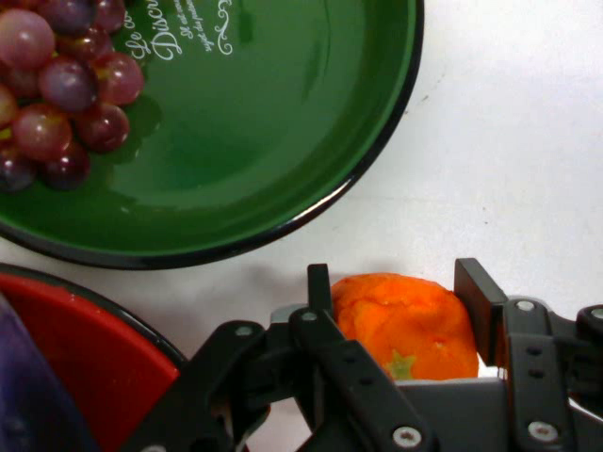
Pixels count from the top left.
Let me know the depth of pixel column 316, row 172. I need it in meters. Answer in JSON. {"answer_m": 0.234}
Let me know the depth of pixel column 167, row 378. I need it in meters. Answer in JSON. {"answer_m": 0.197}
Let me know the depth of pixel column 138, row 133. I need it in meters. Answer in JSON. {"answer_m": 0.247}
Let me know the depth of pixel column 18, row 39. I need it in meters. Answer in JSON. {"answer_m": 0.196}
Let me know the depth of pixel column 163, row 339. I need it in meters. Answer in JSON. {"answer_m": 0.201}
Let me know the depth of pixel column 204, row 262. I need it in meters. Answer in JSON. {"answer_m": 0.212}
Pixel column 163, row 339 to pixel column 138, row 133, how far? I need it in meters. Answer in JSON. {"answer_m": 0.095}
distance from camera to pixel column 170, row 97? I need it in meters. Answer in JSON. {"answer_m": 0.252}
